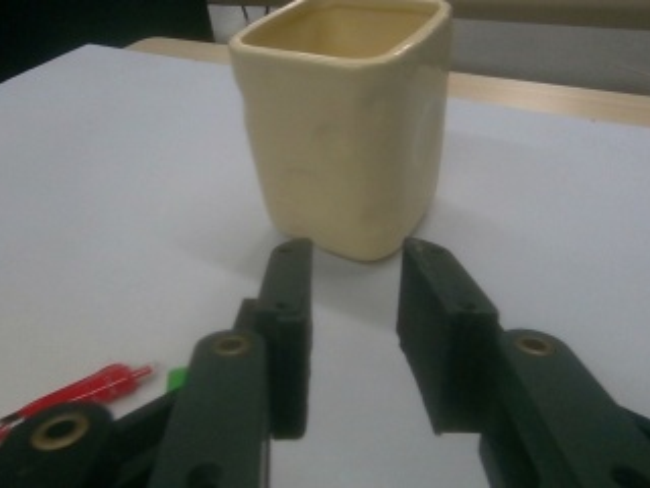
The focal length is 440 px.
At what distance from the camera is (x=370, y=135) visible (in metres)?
0.191

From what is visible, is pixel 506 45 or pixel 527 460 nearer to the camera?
pixel 527 460

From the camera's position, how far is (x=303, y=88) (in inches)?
7.42

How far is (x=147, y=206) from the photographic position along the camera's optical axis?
30.3 centimetres

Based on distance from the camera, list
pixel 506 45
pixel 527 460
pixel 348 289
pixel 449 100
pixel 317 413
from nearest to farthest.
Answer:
pixel 527 460, pixel 317 413, pixel 348 289, pixel 449 100, pixel 506 45

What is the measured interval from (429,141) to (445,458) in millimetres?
149

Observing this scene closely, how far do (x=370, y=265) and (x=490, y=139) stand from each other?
155 mm

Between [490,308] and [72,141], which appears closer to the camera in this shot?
[490,308]

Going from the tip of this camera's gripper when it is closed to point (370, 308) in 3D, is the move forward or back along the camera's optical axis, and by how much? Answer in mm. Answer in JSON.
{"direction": "forward", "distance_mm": 110}

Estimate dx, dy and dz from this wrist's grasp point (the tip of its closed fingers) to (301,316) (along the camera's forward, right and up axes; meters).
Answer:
(-0.038, -0.011, -0.006)

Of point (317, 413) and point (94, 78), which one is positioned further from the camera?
point (94, 78)

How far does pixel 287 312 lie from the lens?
0.244 ft

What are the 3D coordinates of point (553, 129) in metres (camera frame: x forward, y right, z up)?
(0.330, 0.170, 0.086)

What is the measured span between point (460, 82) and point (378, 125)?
0.302m

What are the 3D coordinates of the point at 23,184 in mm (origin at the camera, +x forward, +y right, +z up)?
(337, -235, 47)

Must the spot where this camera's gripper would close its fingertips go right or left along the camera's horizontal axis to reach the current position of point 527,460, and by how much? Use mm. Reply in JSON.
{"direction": "right", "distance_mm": 21}

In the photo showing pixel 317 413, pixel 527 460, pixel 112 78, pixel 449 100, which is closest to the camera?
pixel 527 460

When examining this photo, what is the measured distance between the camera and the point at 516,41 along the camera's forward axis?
7.125 feet

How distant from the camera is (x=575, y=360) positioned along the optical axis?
0.221 feet

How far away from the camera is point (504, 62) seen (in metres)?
2.019

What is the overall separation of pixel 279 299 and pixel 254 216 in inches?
8.30

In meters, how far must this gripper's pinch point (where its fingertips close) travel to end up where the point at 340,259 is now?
0.139

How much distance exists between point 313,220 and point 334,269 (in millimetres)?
29

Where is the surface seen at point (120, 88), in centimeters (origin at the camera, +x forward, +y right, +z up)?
(45.9, -21.5, 16.4)

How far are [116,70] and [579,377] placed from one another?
0.559 meters

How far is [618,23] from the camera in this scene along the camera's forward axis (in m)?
1.341

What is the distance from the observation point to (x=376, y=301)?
0.225 m
